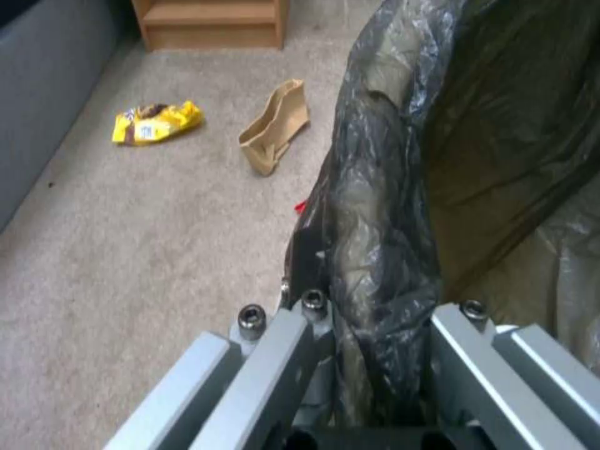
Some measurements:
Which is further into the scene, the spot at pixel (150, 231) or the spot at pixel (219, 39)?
The spot at pixel (219, 39).
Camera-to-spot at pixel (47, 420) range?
37.3cm.
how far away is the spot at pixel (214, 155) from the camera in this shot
62.7cm.
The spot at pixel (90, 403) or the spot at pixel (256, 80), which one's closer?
The spot at pixel (90, 403).
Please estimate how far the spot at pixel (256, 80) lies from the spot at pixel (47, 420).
64.0cm.
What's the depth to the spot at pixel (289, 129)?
63.1cm.
